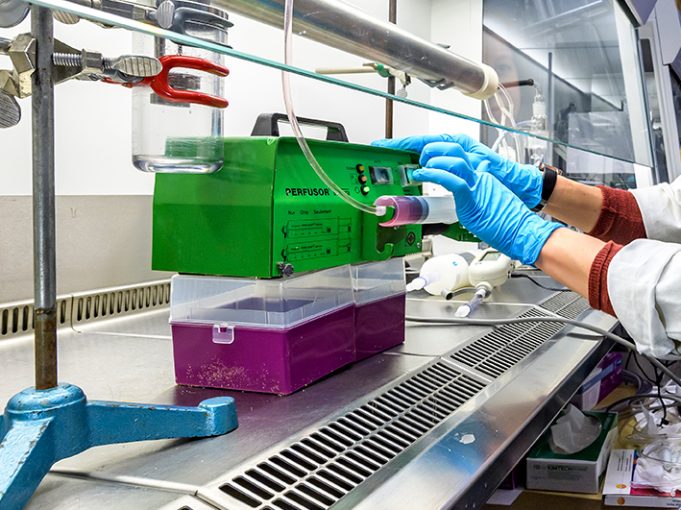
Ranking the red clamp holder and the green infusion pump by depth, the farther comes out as the green infusion pump.
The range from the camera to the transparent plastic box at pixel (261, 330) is 769 mm.
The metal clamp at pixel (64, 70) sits 600 mm from the camera.
